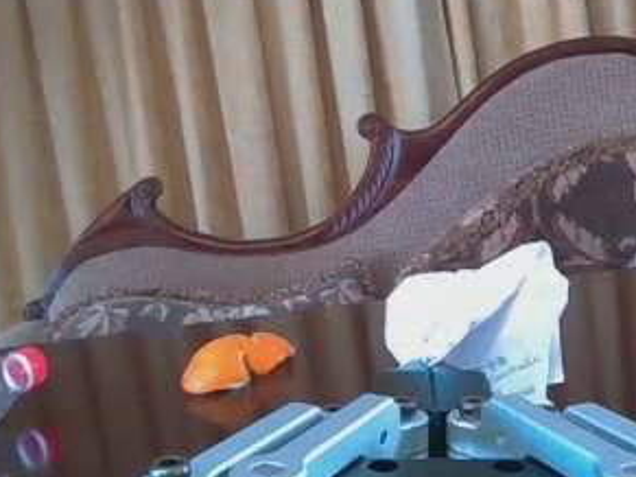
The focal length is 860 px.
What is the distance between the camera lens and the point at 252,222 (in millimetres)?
2621

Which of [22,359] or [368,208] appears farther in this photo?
[368,208]

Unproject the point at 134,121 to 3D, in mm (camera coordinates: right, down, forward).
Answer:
(-548, -355, 2603)

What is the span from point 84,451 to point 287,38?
204.7cm

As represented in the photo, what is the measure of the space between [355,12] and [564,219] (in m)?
1.046

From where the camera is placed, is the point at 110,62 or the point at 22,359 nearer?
the point at 22,359

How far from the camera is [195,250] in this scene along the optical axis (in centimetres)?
209.2

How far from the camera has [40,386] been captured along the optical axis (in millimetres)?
748

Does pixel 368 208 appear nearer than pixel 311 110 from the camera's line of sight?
Yes

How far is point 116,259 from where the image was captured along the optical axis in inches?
81.95

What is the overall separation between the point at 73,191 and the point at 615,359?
2.299 m

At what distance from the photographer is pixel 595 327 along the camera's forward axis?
2.196 ft

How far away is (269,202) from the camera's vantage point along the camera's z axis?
2.597 m

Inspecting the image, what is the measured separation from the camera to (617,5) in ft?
7.989

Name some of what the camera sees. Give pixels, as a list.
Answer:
- white crumpled scrap (481, 309)

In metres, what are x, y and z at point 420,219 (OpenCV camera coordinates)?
(0.242, -0.045, 1.989)

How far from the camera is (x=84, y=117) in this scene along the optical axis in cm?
264.1
